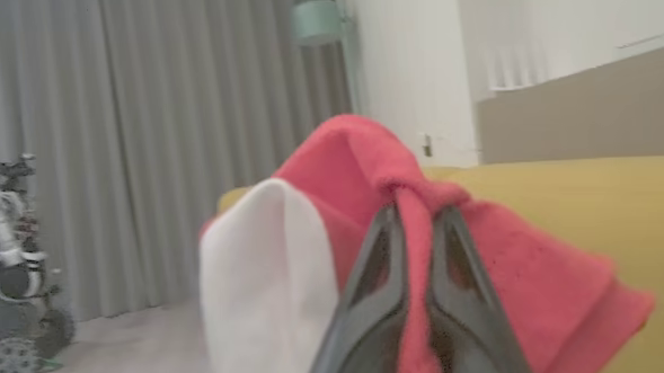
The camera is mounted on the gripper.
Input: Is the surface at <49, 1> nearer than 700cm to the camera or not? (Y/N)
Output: Y
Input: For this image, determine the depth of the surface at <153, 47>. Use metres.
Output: 3.540
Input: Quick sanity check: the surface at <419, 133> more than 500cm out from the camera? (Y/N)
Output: N
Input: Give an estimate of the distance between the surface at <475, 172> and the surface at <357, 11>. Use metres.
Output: 2.046
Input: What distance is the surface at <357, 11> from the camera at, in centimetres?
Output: 319.1
